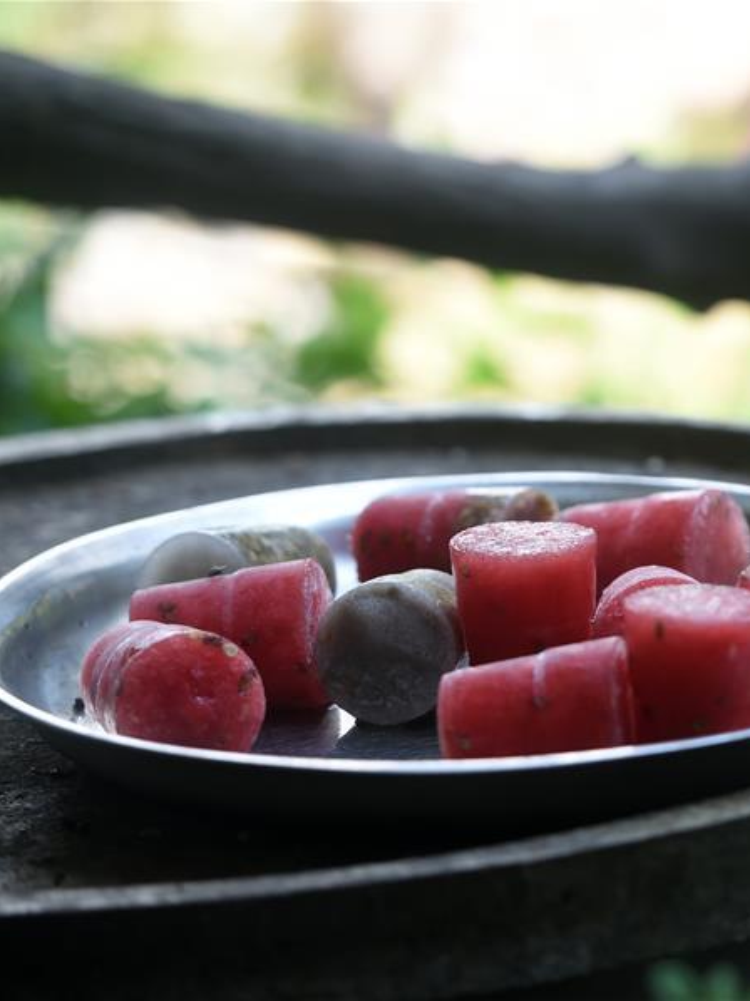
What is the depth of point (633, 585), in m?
1.778
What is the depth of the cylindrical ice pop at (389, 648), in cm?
177.2
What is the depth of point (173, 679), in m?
1.730
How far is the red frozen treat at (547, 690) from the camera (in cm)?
170.2
